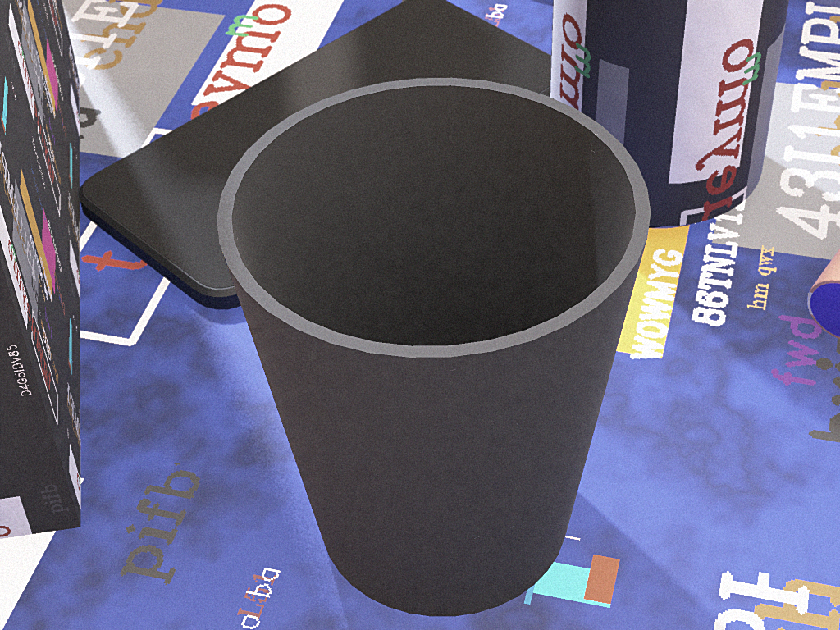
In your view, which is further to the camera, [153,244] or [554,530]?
[153,244]

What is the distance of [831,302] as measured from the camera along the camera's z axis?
0.414 metres

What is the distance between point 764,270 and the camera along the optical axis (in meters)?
0.442

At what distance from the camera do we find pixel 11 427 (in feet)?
1.158

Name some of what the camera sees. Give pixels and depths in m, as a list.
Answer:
- cup (429, 263): 0.369 m

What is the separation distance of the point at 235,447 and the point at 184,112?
15.1 centimetres

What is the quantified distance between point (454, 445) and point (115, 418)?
138 millimetres

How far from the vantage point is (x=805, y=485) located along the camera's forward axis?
0.384 m

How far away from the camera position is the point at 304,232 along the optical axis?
1.137 ft

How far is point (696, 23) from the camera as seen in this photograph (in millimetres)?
400

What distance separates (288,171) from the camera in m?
0.336

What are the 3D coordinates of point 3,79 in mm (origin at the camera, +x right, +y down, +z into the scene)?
(-98, -55, 356)

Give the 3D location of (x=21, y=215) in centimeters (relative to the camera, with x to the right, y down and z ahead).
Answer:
(-9.3, -2.3, 35.5)

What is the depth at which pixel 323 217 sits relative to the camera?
35.0 cm

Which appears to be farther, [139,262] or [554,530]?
[139,262]

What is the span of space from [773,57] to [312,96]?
0.500 ft

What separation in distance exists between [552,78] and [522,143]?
0.110 metres

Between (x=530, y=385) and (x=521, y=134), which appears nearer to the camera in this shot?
(x=530, y=385)
